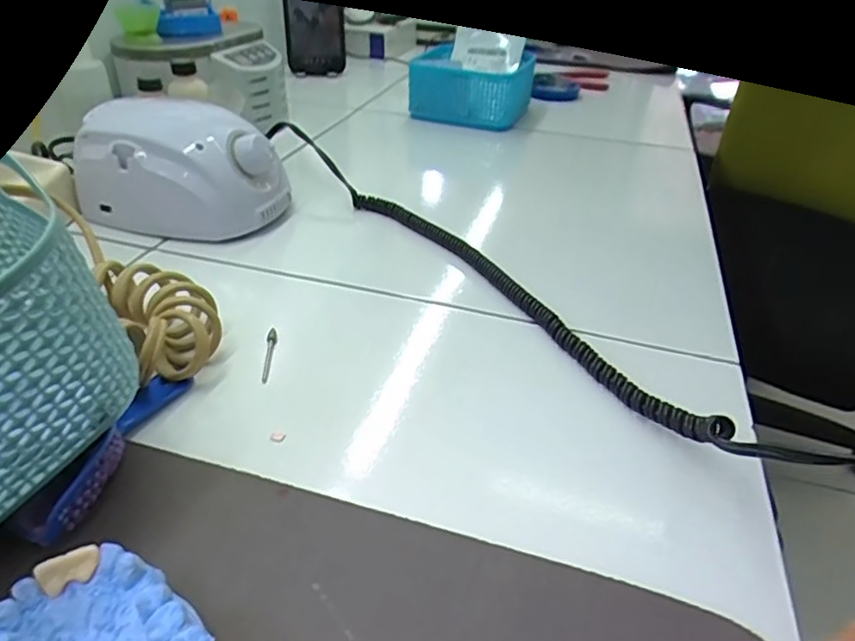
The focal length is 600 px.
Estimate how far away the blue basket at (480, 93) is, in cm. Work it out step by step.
Edges: (408, 81), (531, 93)
True size ≈ 15.0 cm
Apparent size = √((531 − 408)² + (93 − 81)²) = 124 px
Distance = focal length × true size ÷ apparent size = 600 × 15.0 ÷ 124 = 72.6 cm
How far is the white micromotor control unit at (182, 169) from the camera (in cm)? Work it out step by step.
Edges: (73, 162), (289, 180)
True size ≈ 16.4 cm
Apparent size = √((289 − 73)² + (180 − 162)²) = 217 px
Distance = focal length × true size ÷ apparent size = 600 × 16.4 ÷ 217 = 45.3 cm
